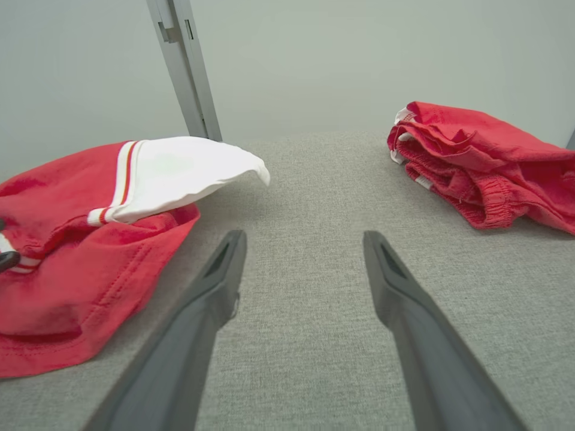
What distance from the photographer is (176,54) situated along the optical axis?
0.611m

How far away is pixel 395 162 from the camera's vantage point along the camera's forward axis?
32.3cm

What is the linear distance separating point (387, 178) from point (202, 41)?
0.516m

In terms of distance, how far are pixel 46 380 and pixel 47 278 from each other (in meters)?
0.059

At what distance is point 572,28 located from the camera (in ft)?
1.962

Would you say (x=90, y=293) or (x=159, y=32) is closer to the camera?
(x=90, y=293)

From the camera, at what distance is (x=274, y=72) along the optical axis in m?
0.638

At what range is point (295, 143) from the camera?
1.288 feet

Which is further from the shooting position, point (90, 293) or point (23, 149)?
point (23, 149)

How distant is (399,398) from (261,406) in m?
0.070

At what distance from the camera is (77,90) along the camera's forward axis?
641mm

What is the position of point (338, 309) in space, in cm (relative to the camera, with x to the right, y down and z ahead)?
(3.2, 5.9, 18.5)

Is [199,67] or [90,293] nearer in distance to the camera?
[90,293]

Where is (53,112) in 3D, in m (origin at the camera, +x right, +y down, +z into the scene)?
(-0.534, -0.236, 0.666)

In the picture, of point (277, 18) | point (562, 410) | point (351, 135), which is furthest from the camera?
point (277, 18)

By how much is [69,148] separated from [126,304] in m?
0.736

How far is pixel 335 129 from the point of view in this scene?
721 mm

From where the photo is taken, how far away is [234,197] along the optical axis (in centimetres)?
28.5

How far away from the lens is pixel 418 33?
1.975 ft

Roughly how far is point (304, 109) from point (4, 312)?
25.12 inches

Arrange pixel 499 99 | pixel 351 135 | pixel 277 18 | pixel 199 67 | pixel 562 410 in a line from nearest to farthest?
pixel 562 410 → pixel 351 135 → pixel 277 18 → pixel 199 67 → pixel 499 99

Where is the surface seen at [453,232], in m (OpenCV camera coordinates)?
(0.130, 0.014, 0.229)

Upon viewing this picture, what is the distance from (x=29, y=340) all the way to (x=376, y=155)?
13.28 inches
